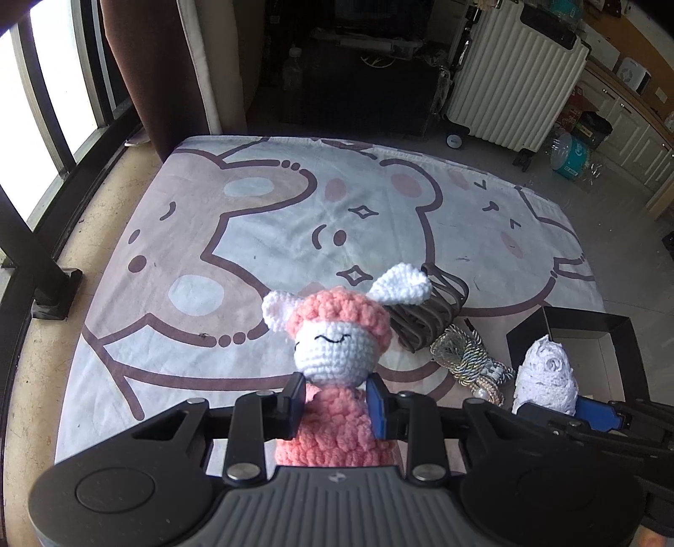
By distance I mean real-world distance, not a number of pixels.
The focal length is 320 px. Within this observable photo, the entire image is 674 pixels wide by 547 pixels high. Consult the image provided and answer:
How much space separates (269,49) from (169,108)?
0.628 m

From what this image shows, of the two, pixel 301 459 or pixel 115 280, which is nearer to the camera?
pixel 301 459

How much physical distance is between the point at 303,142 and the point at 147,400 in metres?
0.409

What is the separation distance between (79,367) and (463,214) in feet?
1.720

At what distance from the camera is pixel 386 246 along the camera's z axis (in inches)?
14.02

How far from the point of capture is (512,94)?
63.1 cm

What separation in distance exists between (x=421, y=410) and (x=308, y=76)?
31.44 inches

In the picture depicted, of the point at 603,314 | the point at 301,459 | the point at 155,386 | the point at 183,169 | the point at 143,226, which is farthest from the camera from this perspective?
the point at 183,169

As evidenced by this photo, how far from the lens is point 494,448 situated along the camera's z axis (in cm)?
6.6

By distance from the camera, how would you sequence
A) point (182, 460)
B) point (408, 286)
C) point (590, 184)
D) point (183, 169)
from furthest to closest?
point (590, 184), point (183, 169), point (408, 286), point (182, 460)

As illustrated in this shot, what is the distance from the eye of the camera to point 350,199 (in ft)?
1.278

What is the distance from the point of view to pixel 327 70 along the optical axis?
598 mm

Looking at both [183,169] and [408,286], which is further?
[183,169]

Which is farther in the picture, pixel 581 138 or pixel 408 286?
pixel 581 138

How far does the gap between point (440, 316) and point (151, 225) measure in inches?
13.82

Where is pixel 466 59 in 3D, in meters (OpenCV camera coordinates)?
(0.347, -0.662, 0.585)

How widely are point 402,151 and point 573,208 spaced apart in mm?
808

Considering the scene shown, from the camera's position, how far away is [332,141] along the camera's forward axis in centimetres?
43.6

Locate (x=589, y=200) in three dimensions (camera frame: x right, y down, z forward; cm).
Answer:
(98.8, -42.1, 87.8)

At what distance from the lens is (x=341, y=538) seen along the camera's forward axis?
4.3cm

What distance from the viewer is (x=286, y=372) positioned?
0.898ft

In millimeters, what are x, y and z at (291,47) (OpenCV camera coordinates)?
(-113, -657, 586)

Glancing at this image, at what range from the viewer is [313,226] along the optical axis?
0.357 metres
